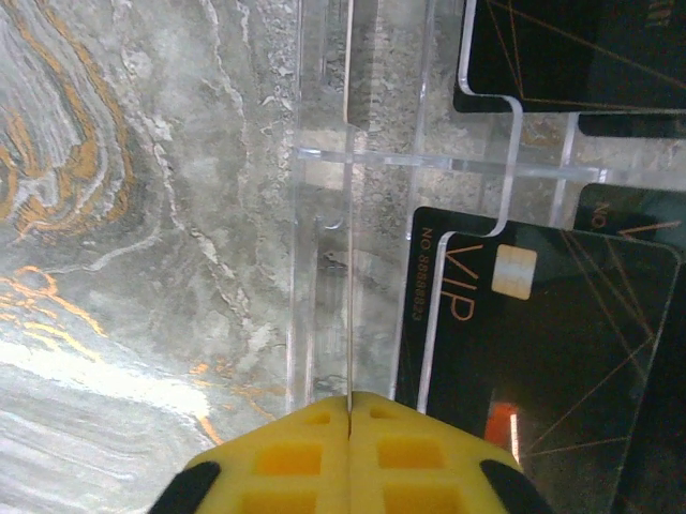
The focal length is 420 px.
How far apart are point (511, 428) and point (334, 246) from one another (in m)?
0.068

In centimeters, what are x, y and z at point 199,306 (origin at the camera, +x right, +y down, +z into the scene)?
(-4.2, 1.4, 12.1)

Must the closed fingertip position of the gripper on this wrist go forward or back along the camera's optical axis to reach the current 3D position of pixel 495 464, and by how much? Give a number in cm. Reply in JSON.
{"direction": "back", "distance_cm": 3.2}

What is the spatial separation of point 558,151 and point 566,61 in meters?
0.018

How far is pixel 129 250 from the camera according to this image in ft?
0.363

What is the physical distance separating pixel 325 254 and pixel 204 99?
0.177 ft

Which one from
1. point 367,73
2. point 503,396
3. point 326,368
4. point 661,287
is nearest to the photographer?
point 661,287

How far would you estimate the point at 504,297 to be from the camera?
0.092m

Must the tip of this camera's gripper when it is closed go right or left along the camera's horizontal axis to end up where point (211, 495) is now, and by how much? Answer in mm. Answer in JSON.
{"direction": "left", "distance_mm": 19}

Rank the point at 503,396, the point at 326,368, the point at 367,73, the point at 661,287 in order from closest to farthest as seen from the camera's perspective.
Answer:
1. the point at 661,287
2. the point at 503,396
3. the point at 367,73
4. the point at 326,368

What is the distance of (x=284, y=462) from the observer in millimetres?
72

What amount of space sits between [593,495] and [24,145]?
0.148 m

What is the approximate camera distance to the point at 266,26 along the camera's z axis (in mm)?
106

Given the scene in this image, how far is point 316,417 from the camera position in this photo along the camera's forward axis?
0.265ft

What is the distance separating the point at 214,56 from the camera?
105mm

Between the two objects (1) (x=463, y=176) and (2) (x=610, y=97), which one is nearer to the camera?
(2) (x=610, y=97)

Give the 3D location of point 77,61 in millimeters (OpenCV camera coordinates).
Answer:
(-62, -46, 96)

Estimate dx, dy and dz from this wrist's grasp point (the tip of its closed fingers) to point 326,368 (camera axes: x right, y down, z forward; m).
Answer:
(-0.007, 0.002, 0.046)

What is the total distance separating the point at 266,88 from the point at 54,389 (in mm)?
101

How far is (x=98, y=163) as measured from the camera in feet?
0.338

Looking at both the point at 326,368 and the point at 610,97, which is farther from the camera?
the point at 326,368

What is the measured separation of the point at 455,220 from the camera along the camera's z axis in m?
0.097

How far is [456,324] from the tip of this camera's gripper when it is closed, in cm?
3.3

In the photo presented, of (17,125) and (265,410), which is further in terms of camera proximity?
(265,410)

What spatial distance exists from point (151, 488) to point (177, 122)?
0.113 metres

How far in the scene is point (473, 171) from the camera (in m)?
0.114

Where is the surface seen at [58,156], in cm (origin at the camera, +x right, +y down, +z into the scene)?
(-6.9, -2.4, 10.0)
